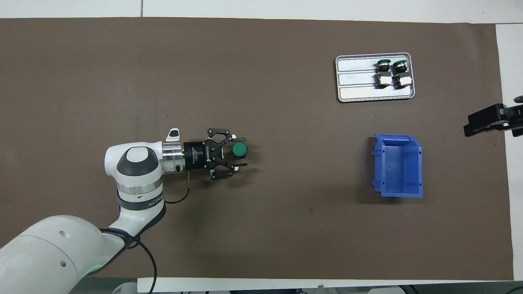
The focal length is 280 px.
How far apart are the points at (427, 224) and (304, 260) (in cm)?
38.3
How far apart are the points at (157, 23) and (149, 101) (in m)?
0.253
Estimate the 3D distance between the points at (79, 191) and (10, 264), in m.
0.544
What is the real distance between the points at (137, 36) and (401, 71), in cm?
82.1
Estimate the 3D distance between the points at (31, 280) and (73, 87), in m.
0.692
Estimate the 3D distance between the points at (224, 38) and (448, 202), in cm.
84.8
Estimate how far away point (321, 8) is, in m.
0.890
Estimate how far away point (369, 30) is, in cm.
88.6
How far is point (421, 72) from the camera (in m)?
0.877
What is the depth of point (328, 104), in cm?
86.9
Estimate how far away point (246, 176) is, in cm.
84.5
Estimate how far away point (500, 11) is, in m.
0.889
